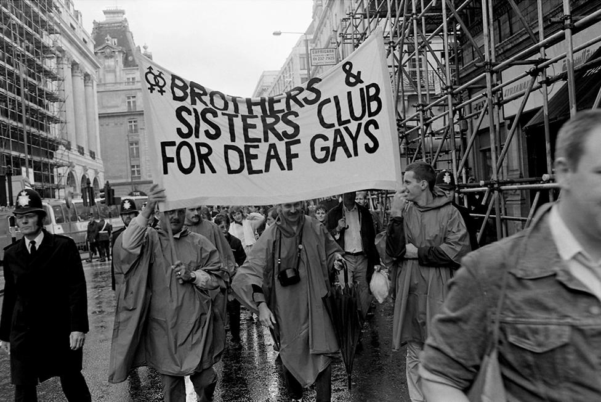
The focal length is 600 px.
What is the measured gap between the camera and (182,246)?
478 centimetres

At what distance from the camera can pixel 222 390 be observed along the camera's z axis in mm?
5746

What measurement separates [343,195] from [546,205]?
18.0 feet

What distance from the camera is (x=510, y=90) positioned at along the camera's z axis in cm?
1171

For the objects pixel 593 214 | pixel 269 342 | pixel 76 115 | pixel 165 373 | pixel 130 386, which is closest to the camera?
pixel 593 214

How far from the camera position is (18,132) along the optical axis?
125 feet

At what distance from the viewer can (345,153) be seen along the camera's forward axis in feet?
16.2

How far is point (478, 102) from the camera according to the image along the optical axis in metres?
14.0

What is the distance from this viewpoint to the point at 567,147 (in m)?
1.50

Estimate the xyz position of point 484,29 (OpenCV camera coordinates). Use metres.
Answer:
(2.29, -2.12, 7.39)

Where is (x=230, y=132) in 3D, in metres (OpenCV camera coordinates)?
(-0.59, -0.58, 5.05)

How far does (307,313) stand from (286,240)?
0.60 m

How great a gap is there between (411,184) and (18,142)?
37.8 meters

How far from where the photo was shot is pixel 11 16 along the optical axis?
37.4 meters

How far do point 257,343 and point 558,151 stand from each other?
21.5 feet

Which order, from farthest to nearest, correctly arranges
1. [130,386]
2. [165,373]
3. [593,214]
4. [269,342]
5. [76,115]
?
[76,115] > [269,342] > [130,386] > [165,373] > [593,214]

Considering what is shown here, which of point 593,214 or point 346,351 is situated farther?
point 346,351

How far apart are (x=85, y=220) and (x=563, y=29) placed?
101ft

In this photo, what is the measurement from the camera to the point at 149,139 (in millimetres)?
4699

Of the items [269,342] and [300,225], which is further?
[269,342]

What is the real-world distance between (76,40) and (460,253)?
183 ft

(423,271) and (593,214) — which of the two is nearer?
(593,214)

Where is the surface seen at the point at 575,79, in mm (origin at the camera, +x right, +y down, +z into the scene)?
(3854, -1705, 8352)
